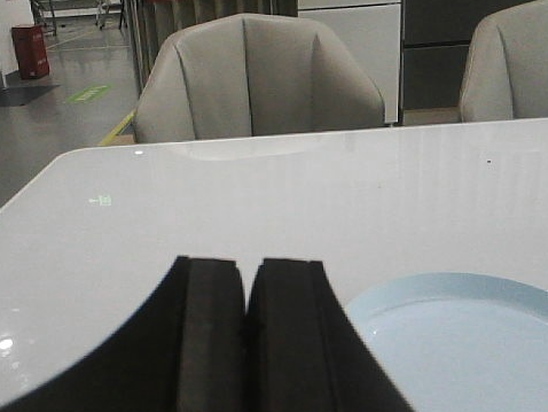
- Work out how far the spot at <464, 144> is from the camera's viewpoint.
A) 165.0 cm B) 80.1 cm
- B
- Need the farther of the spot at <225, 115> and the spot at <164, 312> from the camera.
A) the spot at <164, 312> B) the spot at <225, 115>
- B
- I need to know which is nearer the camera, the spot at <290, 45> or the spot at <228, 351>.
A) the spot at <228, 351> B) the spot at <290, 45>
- A
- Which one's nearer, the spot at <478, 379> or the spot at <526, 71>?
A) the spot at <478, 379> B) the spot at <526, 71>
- A
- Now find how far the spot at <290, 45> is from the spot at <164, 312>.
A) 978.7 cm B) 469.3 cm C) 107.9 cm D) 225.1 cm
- C
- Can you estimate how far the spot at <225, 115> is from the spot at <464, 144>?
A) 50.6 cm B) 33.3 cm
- A
